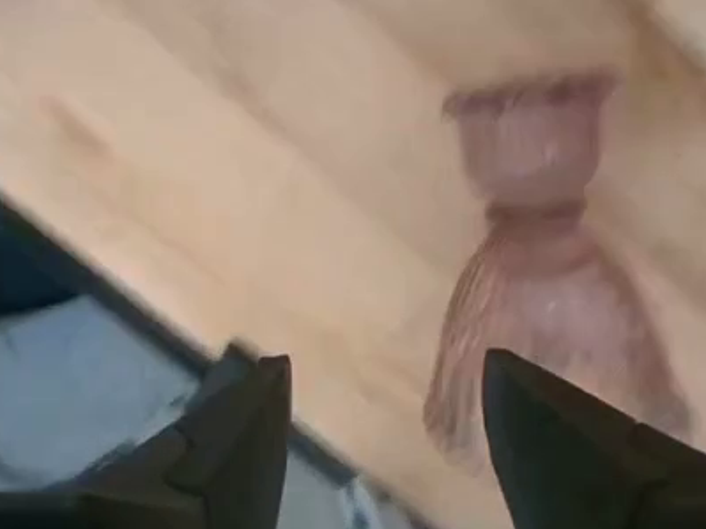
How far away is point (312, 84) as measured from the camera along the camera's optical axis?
0.542 feet

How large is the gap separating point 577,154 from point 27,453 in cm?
69.8

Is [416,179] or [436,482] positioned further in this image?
[436,482]

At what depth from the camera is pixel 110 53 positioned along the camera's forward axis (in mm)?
180

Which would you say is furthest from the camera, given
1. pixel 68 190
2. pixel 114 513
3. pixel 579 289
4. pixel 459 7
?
pixel 68 190

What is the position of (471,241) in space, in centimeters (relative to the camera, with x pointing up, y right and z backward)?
(0.7, 3.6, -17.4)

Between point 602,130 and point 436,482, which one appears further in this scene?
point 436,482

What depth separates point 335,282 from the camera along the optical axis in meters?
0.197

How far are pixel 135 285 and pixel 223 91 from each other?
0.311ft

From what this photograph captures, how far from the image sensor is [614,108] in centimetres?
14.5

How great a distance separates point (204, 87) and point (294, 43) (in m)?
0.034

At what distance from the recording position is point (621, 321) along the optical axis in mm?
171

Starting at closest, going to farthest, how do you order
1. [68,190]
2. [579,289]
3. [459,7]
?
[459,7], [579,289], [68,190]

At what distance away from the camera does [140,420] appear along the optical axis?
2.094ft

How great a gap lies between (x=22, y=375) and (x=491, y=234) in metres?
0.632

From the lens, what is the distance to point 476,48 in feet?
0.486

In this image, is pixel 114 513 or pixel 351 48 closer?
pixel 114 513

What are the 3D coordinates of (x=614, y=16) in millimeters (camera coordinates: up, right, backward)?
(58, 61, -136)

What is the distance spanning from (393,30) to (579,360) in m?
0.112

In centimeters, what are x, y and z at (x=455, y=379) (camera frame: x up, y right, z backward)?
(-4.0, 3.6, -20.0)

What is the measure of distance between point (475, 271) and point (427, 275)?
0.015m

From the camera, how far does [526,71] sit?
14.7 cm

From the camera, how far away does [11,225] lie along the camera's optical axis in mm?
231
